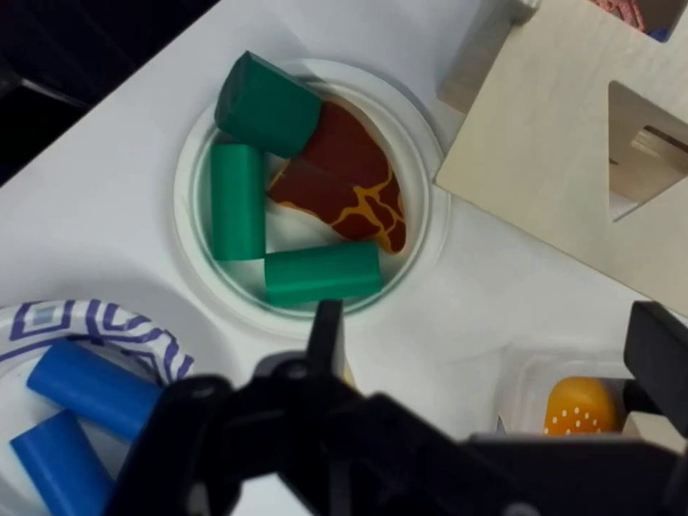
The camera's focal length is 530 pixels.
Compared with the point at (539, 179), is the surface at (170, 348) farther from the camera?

Yep.

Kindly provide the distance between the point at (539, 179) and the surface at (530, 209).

1.1 centimetres.

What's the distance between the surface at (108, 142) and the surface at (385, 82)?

15.5 centimetres.

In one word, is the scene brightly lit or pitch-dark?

Bright

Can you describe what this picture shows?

A black gripper hovers over a white table with bowls of colored blocks and toy food, next to a wooden box with cut-out holes.

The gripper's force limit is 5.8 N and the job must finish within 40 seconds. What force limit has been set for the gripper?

The gripper's force limit is 5.8 N.

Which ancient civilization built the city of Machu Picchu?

The Inca civilization built Machu Picchu.

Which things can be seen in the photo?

Green and blue blocks, toy food, bowls, a wooden box, a clear container and a black gripper

